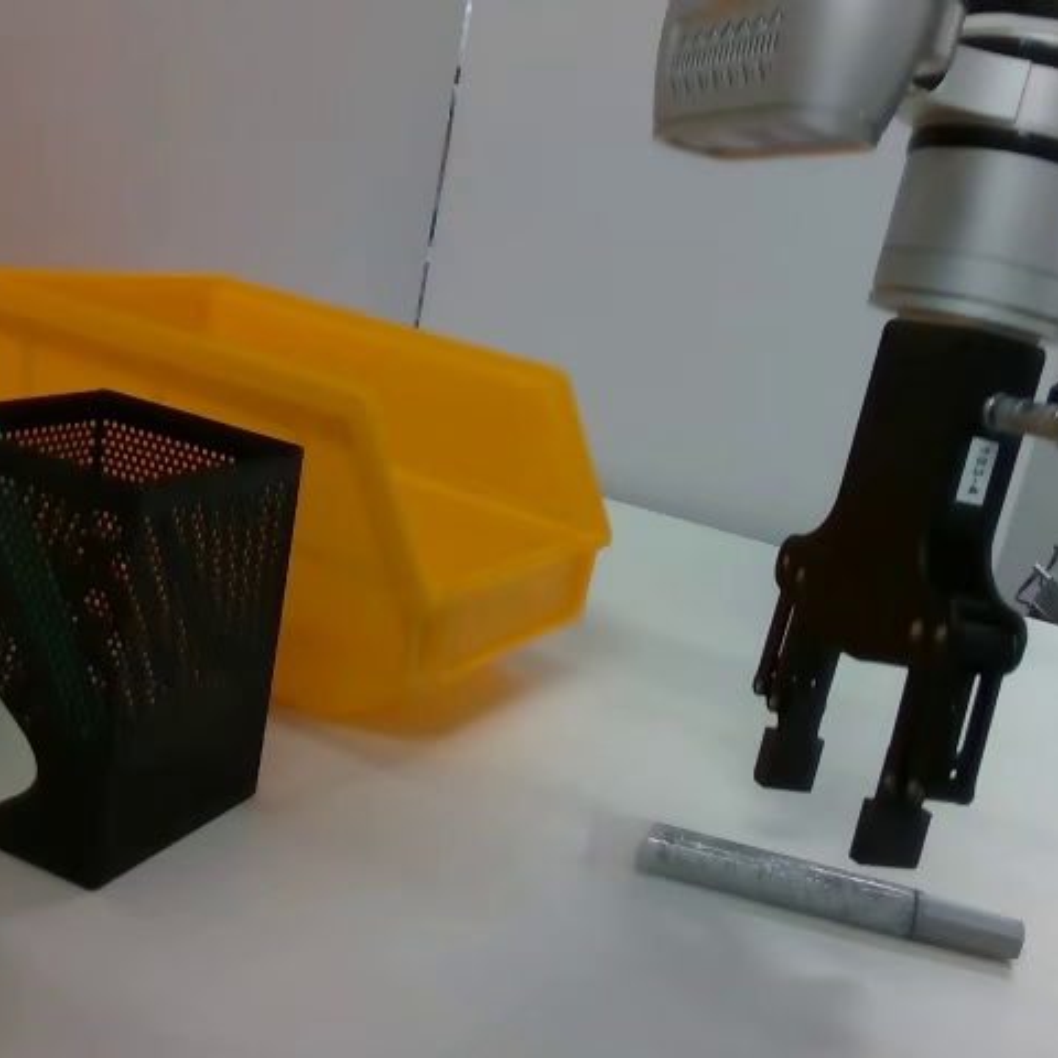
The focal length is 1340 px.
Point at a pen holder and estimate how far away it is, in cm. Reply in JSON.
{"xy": [100, 552], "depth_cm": 32.5}
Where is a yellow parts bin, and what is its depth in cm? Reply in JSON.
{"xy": [452, 534], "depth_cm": 56.0}
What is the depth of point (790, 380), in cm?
83.4
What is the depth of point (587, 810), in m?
0.443
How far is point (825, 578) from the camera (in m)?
0.370
